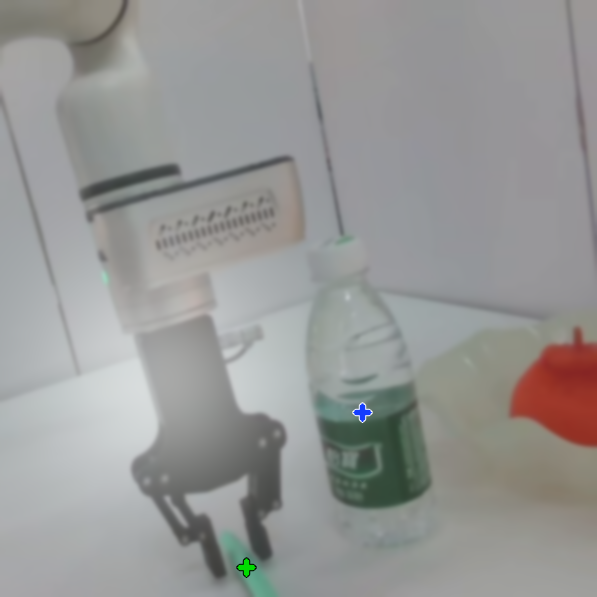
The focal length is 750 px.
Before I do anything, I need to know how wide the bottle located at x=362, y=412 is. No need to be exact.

2 inches

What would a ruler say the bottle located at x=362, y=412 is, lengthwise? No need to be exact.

7 inches

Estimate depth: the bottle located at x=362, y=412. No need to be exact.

16 inches

